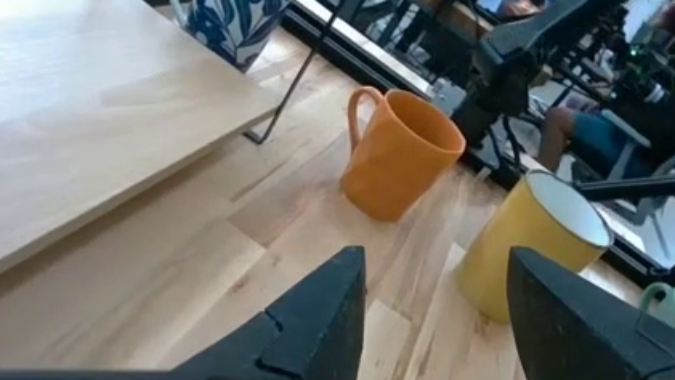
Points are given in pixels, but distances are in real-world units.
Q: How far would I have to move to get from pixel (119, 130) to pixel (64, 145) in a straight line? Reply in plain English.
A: About 3.8 cm apart.
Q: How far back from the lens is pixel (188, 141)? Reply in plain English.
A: The depth is 36.7 cm.
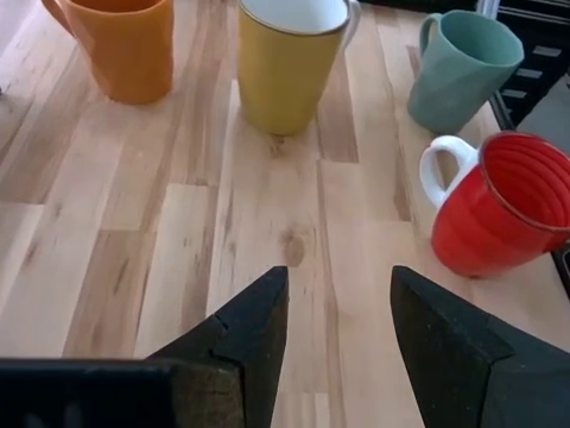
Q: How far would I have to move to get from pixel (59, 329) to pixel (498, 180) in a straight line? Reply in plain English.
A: About 34.1 cm apart.
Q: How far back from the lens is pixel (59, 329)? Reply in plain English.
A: The depth is 26.6 cm.
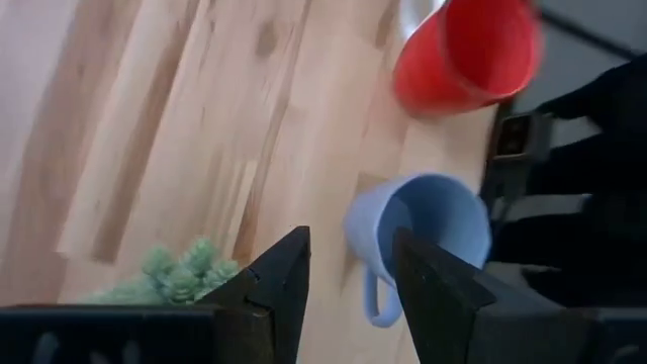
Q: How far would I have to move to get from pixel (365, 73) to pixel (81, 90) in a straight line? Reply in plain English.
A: About 24.7 cm apart.
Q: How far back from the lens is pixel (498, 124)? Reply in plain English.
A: The depth is 35.5 cm.
